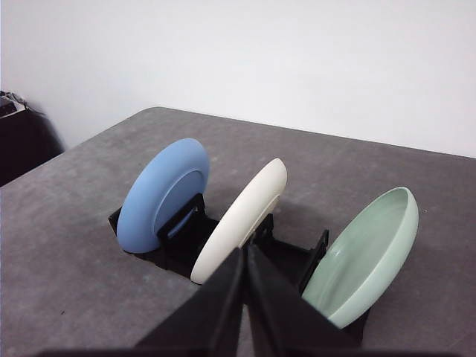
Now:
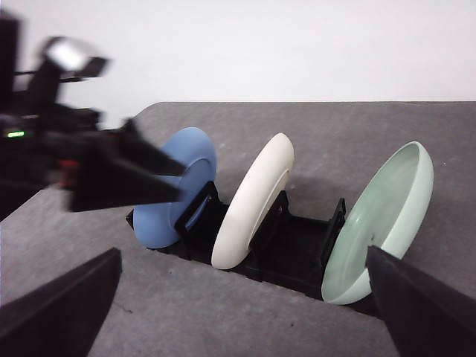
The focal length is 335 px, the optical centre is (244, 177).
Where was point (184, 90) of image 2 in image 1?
[184, 99]
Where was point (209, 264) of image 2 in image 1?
[186, 276]
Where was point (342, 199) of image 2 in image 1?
[326, 231]
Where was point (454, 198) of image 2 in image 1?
[431, 246]
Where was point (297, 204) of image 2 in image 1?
[280, 228]
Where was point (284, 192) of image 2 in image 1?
[271, 215]
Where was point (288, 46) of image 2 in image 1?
[293, 75]
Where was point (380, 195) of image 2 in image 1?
[363, 232]
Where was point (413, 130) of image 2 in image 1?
[401, 174]
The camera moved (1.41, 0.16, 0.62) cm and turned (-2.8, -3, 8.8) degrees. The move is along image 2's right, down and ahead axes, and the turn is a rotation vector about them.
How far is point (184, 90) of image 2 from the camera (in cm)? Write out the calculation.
Match in image 1: (184, 99)
Lens distortion: small
Corrected for the turn = (184, 99) rotated by (2.8, 3, -8.8) degrees = (189, 91)
Parallax in x = 189 - 184 = 5 px, too small to triangulate
Depth by eye ≈ 102.1 cm
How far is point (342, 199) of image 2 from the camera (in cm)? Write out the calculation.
Match in image 1: (326, 231)
Lens distortion: small
Corrected for the turn = (326, 231) rotated by (2.8, 3, -8.8) degrees = (350, 200)
Parallax in x = 350 - 342 = 8 px, too small to triangulate
Depth by eye ≈ 45.1 cm
